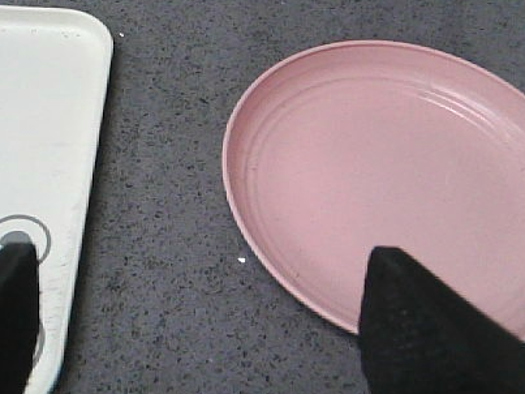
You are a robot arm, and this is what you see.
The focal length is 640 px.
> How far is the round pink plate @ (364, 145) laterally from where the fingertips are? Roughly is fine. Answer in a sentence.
Measured left/right from the fingertips, the round pink plate @ (364, 145) sits 10 centimetres to the right.
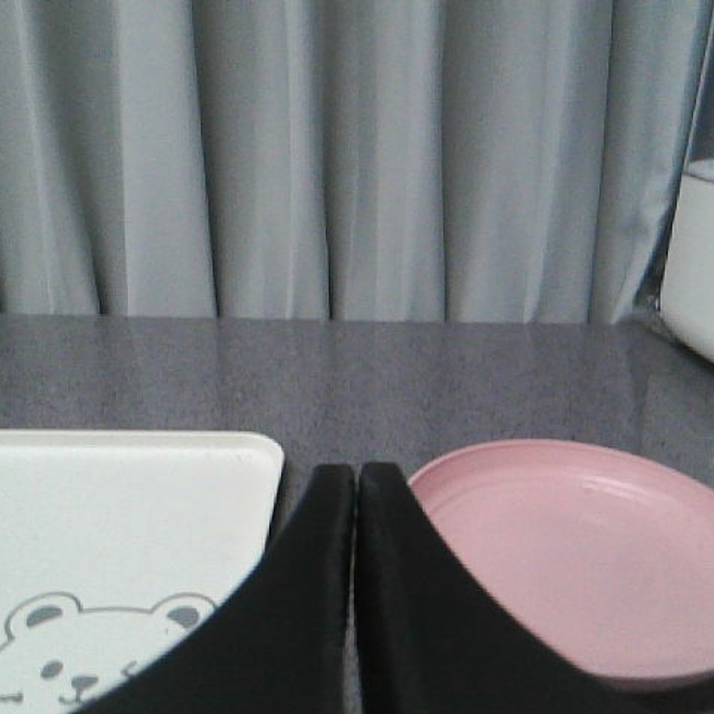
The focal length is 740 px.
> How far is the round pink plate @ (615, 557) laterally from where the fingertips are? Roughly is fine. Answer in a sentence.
Measured left/right from the fingertips, the round pink plate @ (615, 557) sits 14 centimetres to the right.
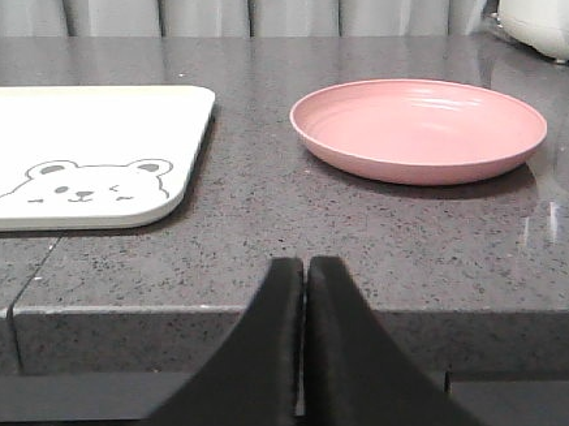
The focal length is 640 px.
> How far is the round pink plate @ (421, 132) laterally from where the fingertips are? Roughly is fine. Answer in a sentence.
Measured left/right from the fingertips, the round pink plate @ (421, 132) sits 10 centimetres to the right.
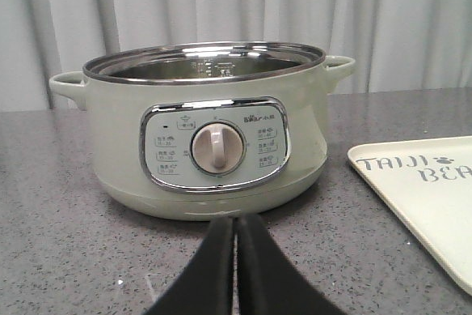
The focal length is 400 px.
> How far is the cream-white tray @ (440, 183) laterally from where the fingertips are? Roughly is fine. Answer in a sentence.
Measured left/right from the fingertips, the cream-white tray @ (440, 183) sits 21 centimetres to the right.
